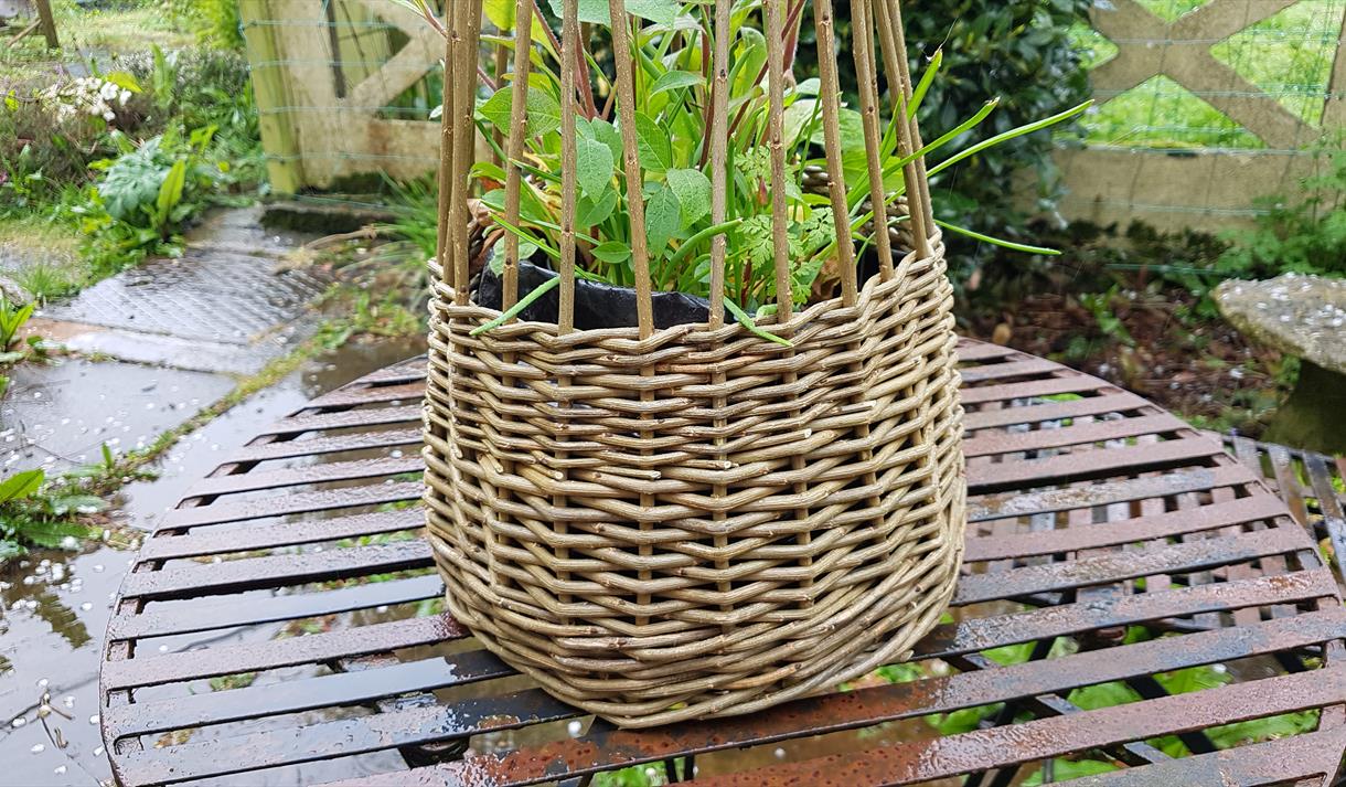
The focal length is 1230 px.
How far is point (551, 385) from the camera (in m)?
0.642
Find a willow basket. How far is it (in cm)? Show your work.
Location: (701, 500)
Endpoints: (429, 524), (959, 471)
Span in pixels = sqrt((959 - 429)^2 + (524 - 471)^2) = 533 px
True span: about 28.8 cm
Distance = focal length * true span / span in pixels = 1230 * 28.8 / 533 = 66.5 cm
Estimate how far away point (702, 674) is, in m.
0.679
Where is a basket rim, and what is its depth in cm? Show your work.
Location: (690, 328)
Endpoints: (431, 311), (943, 255)
Span in pixels = sqrt((943 - 431)^2 + (311 - 255)^2) = 515 px
True span: about 27.2 cm
Distance = focal length * true span / span in pixels = 1230 * 27.2 / 515 = 65.0 cm
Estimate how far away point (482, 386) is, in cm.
67.3
